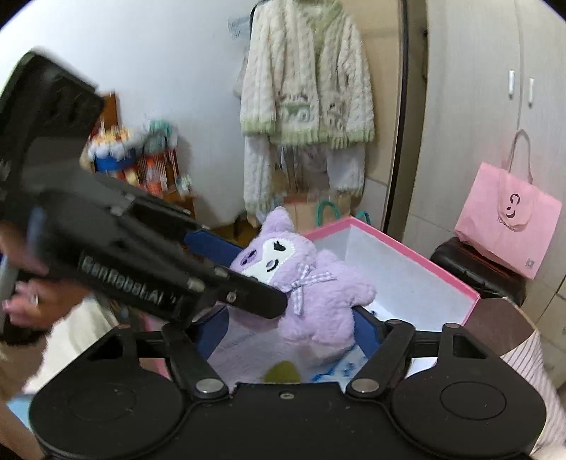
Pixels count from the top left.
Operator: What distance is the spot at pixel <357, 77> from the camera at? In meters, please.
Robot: It's roughly 0.870 meters from the lens.
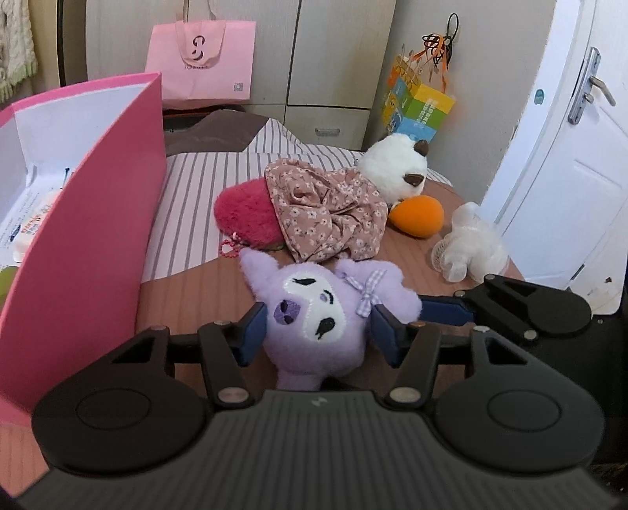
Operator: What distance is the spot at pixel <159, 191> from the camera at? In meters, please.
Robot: It's roughly 0.257 meters from the lens.
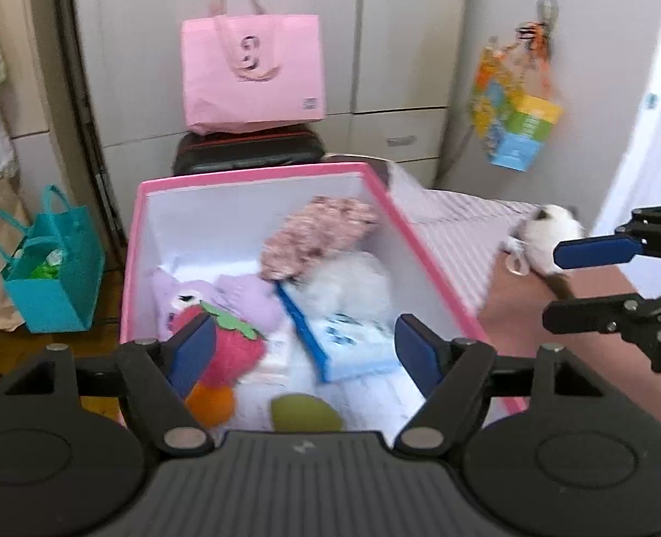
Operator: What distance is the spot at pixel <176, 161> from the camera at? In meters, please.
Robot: It's roughly 0.851 meters from the lens.
